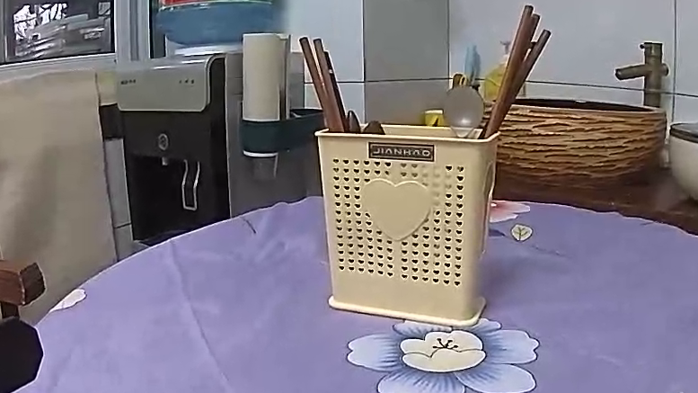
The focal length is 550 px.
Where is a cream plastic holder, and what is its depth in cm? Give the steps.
Location: (409, 194)
Endpoints: (325, 218), (486, 229)
Span in the image = sqrt((486 - 325)^2 + (229 - 218)^2) = 161 px
Real span ≈ 13.3 cm
Depth = focal length * real span / span in the image = 550 * 13.3 / 161 = 45.4 cm
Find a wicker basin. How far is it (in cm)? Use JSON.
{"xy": [548, 138], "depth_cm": 91.2}
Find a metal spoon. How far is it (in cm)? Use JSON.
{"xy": [463, 105], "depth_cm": 45.5}
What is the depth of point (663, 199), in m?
0.878
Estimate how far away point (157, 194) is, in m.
1.173
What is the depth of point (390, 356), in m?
0.405
